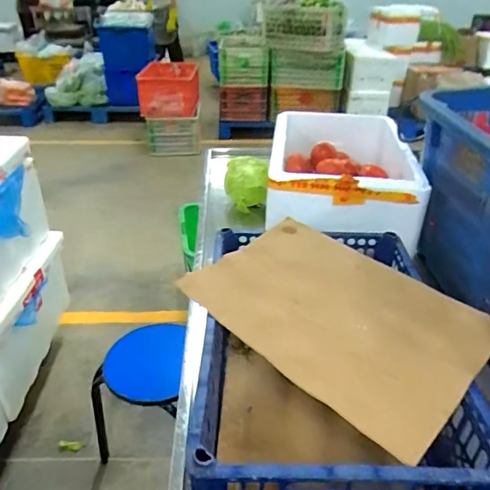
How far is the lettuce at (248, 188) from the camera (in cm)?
121.7
